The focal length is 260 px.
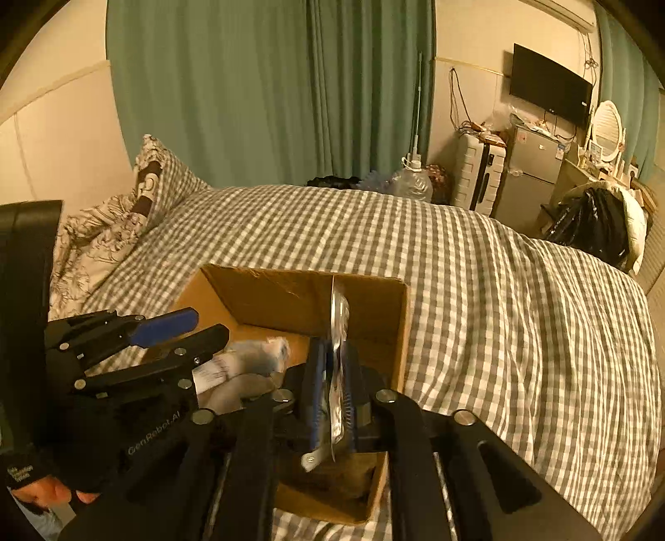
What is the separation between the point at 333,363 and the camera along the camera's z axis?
11.2 cm

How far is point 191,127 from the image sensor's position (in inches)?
30.95

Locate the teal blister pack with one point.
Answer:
(338,362)

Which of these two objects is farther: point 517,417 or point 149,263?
point 149,263

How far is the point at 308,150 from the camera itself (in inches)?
73.49

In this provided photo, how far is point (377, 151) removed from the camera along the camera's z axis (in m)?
1.89

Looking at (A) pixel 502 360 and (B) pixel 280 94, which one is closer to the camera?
(A) pixel 502 360

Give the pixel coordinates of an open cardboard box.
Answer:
(374, 316)

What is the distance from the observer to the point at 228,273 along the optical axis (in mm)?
251

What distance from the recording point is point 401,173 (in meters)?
1.36

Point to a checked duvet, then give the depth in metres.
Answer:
(498, 291), 0.288 metres

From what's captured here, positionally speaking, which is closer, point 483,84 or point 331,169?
point 483,84

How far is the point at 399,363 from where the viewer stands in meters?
0.16

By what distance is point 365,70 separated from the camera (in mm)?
1440

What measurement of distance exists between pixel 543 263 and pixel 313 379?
0.44 meters

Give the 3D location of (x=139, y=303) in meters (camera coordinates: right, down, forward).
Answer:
(-0.333, 0.042, 0.351)

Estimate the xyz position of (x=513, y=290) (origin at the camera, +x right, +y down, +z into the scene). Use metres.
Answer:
(0.274, 0.017, 0.319)

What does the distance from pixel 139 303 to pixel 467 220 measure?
60.6 centimetres

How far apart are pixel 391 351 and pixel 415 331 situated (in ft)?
0.12

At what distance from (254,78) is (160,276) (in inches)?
48.28
